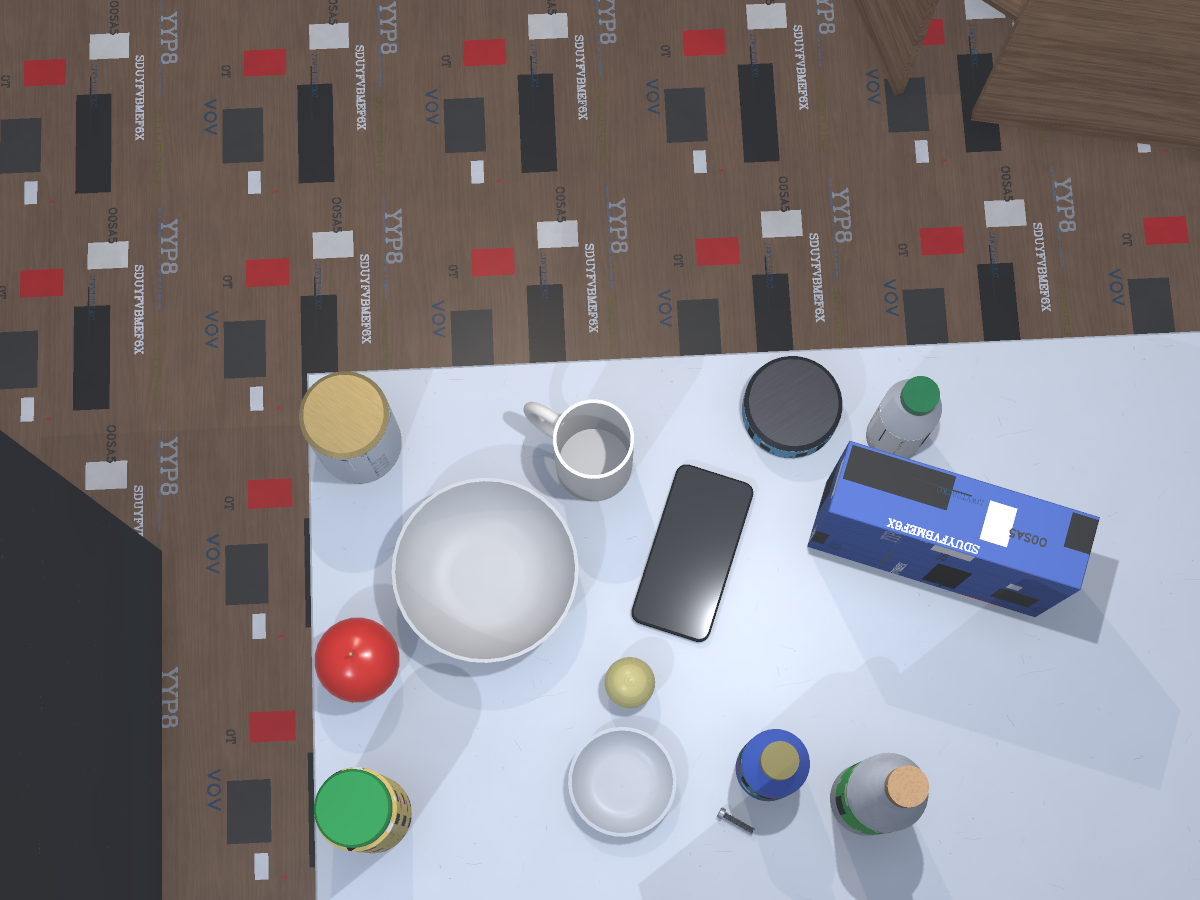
The range from the camera to the bowl at (622, 781) is 162 cm.
From the lens, the can at (792, 407) is about 165 cm away.
From where the picture was taken, the box at (952, 531) is about 150 cm away.
The 3D distance between the can at (792, 407) and the box at (952, 531) comes to 21 cm.
